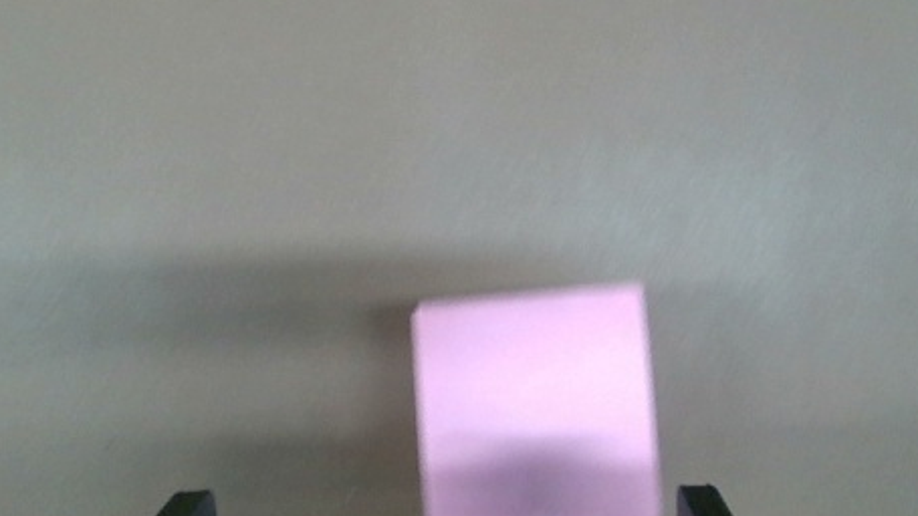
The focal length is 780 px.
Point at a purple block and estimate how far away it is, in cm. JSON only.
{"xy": [533, 381], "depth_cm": 20.1}
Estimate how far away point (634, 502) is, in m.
0.197
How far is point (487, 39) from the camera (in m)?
0.265
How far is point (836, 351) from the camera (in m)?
0.257
